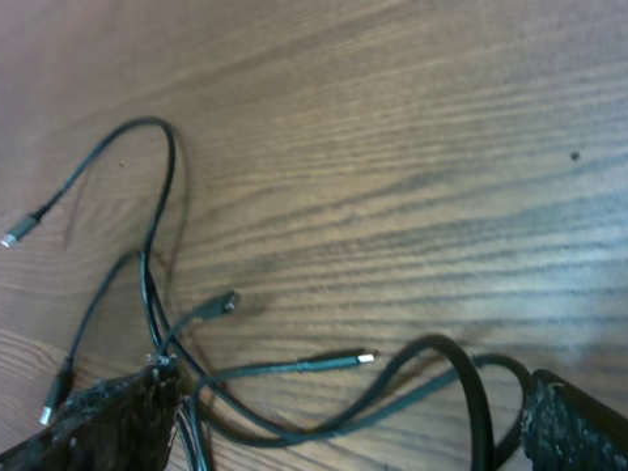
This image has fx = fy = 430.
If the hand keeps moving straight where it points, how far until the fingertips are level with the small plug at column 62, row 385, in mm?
Around 173 mm
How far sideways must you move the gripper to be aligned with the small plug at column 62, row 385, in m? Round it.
Left: 0.23 m
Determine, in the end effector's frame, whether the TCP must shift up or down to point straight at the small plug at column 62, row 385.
Down
